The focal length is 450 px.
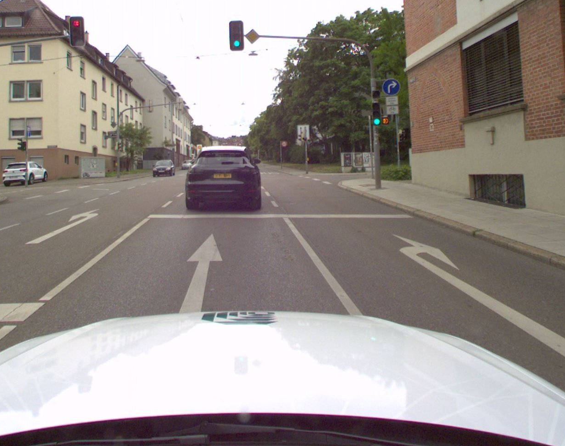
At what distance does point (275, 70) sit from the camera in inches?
1954

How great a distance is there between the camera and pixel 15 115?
1226 inches

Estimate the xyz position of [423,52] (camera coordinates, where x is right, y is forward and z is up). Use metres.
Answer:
(4.71, 14.96, 5.71)

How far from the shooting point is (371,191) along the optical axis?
15237 mm

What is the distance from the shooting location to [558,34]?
9.03 meters

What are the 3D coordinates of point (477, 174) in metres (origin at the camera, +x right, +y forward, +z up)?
(5.29, 12.96, 1.39)

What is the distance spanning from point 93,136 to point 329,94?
22800mm

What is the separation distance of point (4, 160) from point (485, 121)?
32974 mm

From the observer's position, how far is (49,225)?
31.6 ft

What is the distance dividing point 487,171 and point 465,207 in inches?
65.7

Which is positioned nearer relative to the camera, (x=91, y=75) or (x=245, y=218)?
(x=245, y=218)

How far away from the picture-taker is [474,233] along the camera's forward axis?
336 inches

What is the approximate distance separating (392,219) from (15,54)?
36389 millimetres

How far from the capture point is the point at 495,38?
1128cm

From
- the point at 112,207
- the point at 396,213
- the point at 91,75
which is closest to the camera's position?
the point at 396,213

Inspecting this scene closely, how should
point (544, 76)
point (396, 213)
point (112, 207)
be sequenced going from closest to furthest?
point (544, 76), point (396, 213), point (112, 207)

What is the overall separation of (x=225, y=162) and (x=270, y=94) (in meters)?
49.9

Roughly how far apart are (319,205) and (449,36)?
636cm

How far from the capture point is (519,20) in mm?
10056

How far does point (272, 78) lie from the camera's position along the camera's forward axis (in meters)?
48.9

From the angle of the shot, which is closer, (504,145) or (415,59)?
(504,145)

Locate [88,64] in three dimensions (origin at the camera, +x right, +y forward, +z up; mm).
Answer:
(-18081, 37905, 14382)

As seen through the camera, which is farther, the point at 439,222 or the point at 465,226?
the point at 439,222
